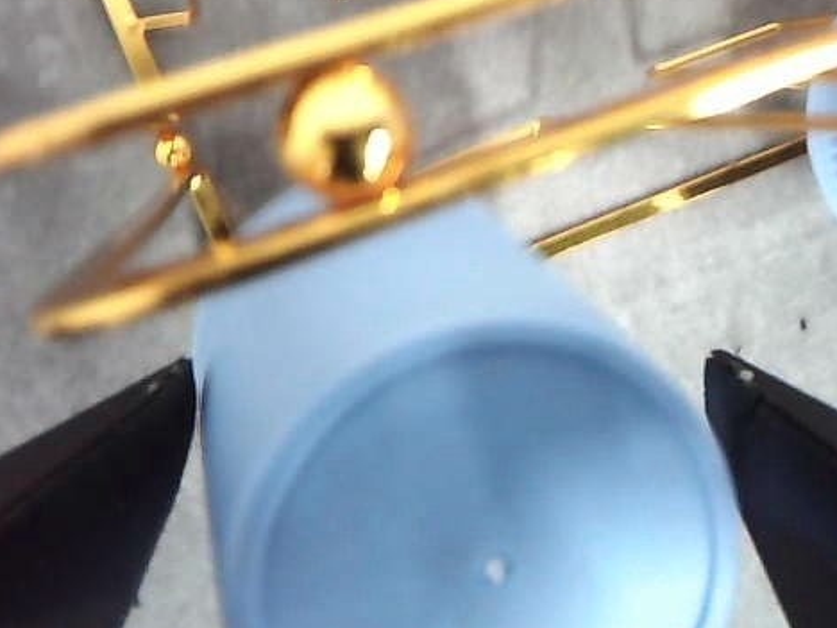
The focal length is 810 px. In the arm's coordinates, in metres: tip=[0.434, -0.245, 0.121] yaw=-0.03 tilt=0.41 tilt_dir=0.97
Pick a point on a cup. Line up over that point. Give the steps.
Cup: at (458, 485)
Spot straight below the gripper: (453, 381)
Error right in the image ≈ -0.008 m
Error up in the image ≈ -0.003 m
Image right, in the arm's axes = (cos(yaw), sin(yaw)) = (cos(-0.03), sin(-0.03)) = (1.000, -0.030)
Image up, in the arm's axes = (-sin(yaw), cos(yaw)) = (0.030, 1.000)
Move = error right * image right + error up * image up = -0.008 * (1.000, -0.030) + (-0.003) * (0.030, 1.000) = (-0.008, -0.003) m
Target = tip + move = (0.434, -0.245) + (-0.008, -0.003) = (0.426, -0.248) m
Length of the move = sqrt((-0.008)^2 + (-0.003)^2) = 0.009 m
Lined up already (within 0.02 m)? 0.009 < 0.02, so yes
